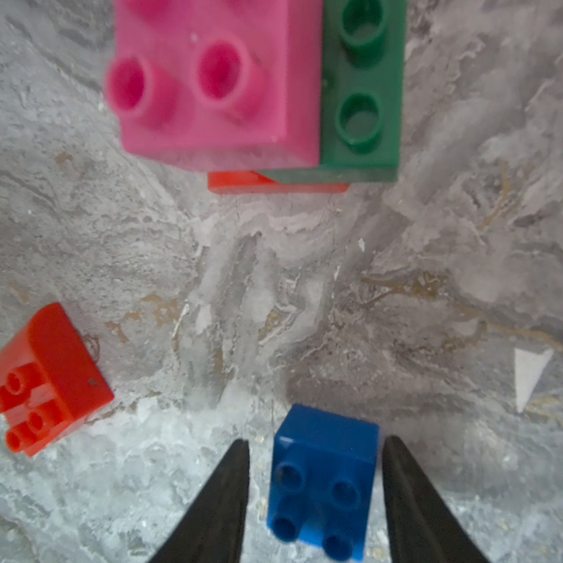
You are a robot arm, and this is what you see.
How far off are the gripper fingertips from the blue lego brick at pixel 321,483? 0.8 cm.
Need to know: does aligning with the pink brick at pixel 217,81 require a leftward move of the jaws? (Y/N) Y.
